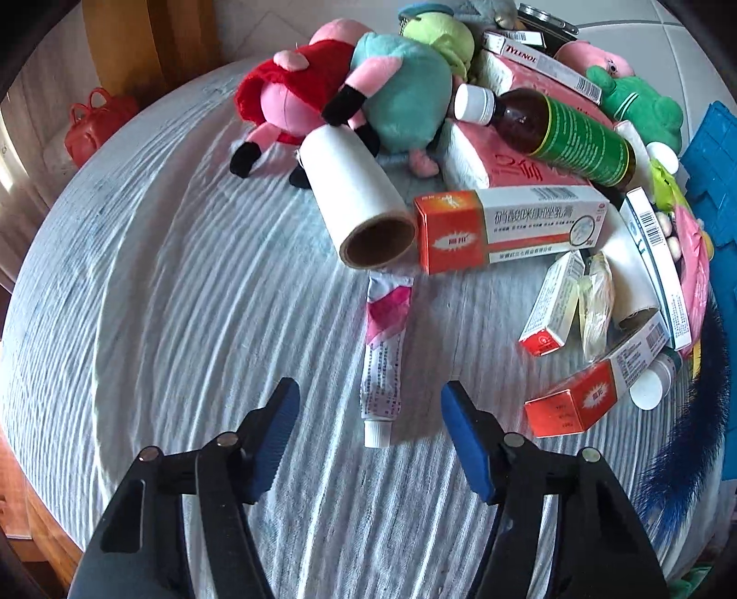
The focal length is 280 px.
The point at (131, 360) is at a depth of 12.0 centimetres.
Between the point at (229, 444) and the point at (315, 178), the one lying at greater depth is the point at (315, 178).
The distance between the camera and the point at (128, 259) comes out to 14.0 centimetres.
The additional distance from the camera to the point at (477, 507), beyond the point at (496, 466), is 3.5 centimetres.
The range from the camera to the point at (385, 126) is 15.7 centimetres.
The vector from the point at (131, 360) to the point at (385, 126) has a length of 21.4 centimetres.
